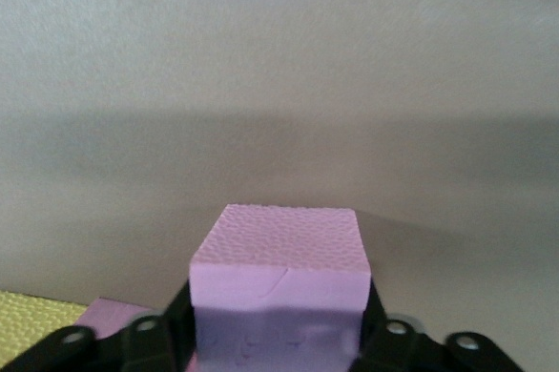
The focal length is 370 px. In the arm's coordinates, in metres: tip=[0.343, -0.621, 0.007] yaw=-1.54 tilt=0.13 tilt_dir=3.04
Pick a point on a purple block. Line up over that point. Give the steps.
Purple block: at (280, 291)
Where the gripper would land: (281, 302)
Error right in the image: about 0.004 m
Error up in the image: about 0.030 m
Image right, in the arm's axes = (cos(yaw), sin(yaw)) = (cos(-1.54), sin(-1.54)) = (0.031, -1.000)
Image up, in the arm's axes = (-sin(yaw), cos(yaw)) = (1.000, 0.031)
Move = error right * image right + error up * image up = 0.004 * (0.031, -1.000) + 0.030 * (1.000, 0.031) = (0.030, -0.003) m
New position = tip + move = (0.343, -0.621) + (0.030, -0.003) = (0.373, -0.624) m
Length of the move = sqrt(0.030^2 + (-0.003)^2) = 0.030 m
Lined up before the move (within 0.02 m)? 0.030 >= 0.02, so no
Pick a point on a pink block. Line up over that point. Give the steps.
Pink block: at (111, 317)
Where the gripper would land: (281, 302)
Error right in the image: about -0.082 m
Error up in the image: about -0.012 m
Image right, in the arm's axes = (cos(yaw), sin(yaw)) = (cos(-1.54), sin(-1.54)) = (0.031, -1.000)
Image up, in the arm's axes = (-sin(yaw), cos(yaw)) = (1.000, 0.031)
Move = error right * image right + error up * image up = -0.082 * (0.031, -1.000) + (-0.012) * (1.000, 0.031) = (-0.015, 0.082) m
New position = tip + move = (0.343, -0.621) + (-0.015, 0.082) = (0.328, -0.539) m
Length of the move = sqrt((-0.015)^2 + 0.082^2) = 0.083 m
Lined up before the move (within 0.02 m)? 0.083 >= 0.02, so no
